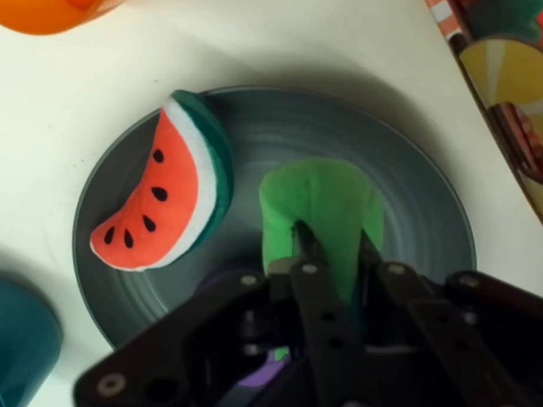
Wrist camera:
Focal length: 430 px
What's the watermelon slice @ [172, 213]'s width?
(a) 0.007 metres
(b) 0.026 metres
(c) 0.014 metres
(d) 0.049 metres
d
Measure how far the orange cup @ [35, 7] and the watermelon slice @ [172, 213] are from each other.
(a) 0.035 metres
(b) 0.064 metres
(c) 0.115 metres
c
